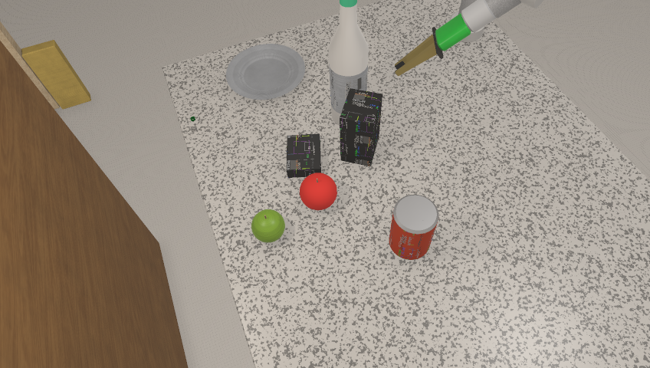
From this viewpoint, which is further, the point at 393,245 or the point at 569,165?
the point at 569,165

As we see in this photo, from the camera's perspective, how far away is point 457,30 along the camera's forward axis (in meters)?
0.872

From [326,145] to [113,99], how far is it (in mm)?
1584

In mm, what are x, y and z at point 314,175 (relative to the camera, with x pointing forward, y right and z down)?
(858, -19, -15)

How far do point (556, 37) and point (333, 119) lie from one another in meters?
1.776

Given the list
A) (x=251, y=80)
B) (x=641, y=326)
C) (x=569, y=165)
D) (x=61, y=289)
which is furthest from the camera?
(x=251, y=80)

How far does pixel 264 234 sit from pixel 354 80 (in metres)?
0.338

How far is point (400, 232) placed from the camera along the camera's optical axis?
756 mm

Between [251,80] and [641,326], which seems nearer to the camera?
[641,326]

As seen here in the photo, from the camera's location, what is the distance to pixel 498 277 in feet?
2.627

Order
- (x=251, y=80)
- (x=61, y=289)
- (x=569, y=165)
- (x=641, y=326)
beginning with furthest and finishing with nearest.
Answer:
(x=251, y=80) → (x=569, y=165) → (x=61, y=289) → (x=641, y=326)

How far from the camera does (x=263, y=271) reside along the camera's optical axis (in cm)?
82.7

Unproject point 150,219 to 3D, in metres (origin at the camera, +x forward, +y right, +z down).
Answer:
(1.798, -0.680, 0.139)

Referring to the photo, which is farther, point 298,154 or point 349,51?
point 298,154

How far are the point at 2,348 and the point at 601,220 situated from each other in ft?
3.185

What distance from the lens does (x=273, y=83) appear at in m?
1.078

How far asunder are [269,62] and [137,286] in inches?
27.81

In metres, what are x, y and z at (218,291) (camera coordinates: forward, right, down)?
(1.624, -0.374, 0.380)

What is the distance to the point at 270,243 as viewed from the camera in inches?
33.71

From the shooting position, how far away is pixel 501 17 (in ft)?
7.757

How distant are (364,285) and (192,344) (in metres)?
0.953

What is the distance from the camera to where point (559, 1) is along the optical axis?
241.1 cm

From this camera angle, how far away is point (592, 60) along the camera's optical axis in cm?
216.7
